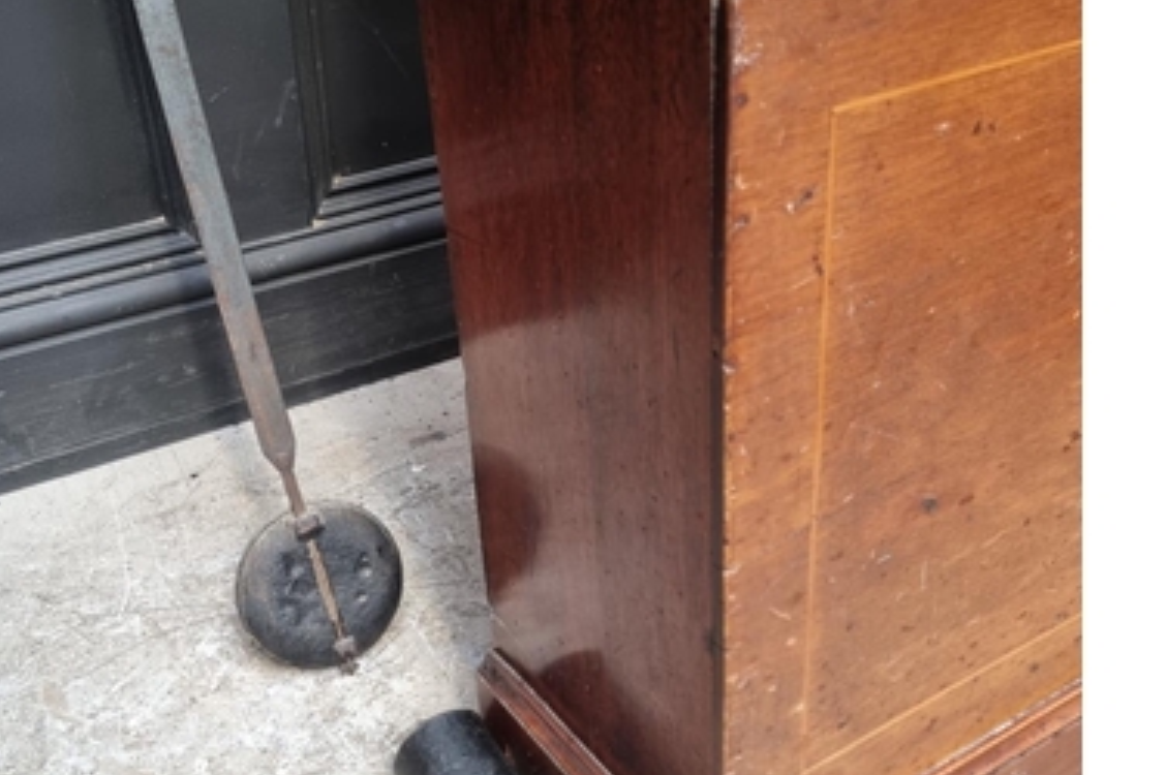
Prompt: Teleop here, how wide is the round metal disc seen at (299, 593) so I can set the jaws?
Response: 0.112 meters

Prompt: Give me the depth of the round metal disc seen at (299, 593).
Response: 1.076 meters

